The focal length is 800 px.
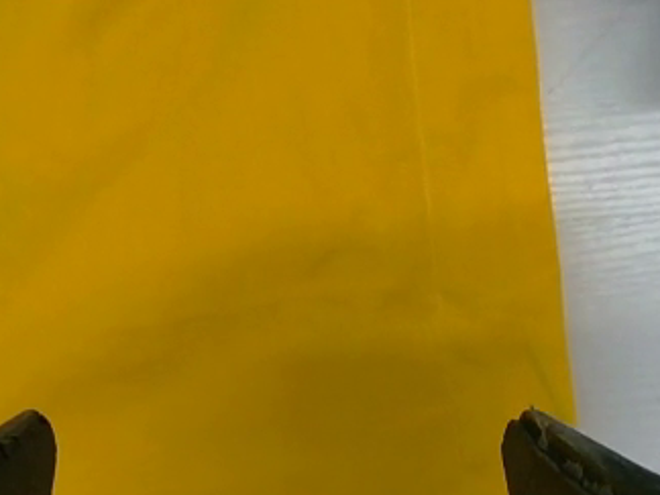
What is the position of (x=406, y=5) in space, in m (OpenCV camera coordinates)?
(0.026, -0.083, 0.282)

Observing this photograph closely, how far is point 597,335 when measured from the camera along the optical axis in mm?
272

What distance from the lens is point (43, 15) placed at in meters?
0.31

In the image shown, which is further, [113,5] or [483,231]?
[113,5]

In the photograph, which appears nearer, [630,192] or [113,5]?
[630,192]

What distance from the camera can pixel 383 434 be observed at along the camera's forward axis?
286 mm

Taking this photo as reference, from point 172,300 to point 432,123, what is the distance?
0.12m

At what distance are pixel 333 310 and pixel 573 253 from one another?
8.4cm

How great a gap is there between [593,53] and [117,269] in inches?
7.33

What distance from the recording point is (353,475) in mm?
289

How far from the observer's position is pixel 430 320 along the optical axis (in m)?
0.28

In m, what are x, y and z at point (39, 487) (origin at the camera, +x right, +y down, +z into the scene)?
(-0.050, 0.042, 0.134)

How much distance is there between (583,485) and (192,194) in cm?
21.3

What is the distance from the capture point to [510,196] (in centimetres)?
27.5

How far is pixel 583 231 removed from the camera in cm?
27.3

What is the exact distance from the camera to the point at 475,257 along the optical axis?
0.28 m

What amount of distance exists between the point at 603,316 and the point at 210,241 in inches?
5.53

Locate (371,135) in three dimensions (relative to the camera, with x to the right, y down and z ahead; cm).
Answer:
(1.4, -3.9, 28.3)

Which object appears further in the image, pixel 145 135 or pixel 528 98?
pixel 145 135

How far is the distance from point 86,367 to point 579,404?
18.5cm

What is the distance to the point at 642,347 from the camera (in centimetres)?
27.0
